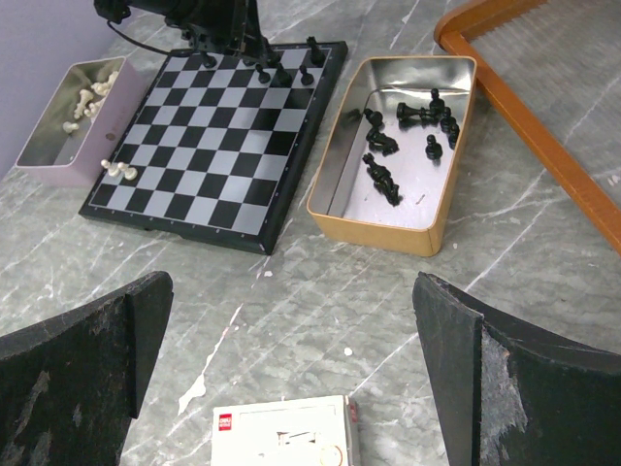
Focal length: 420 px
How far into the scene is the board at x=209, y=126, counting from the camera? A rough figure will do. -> 0.52 metres
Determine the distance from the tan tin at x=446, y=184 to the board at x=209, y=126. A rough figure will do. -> 0.31 metres
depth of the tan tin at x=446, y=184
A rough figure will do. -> 0.34 metres
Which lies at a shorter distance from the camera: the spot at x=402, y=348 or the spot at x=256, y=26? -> the spot at x=402, y=348
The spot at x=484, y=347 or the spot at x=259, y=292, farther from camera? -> the spot at x=259, y=292
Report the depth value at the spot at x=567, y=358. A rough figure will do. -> 0.07 metres
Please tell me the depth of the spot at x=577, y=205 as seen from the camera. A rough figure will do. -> 0.33 metres
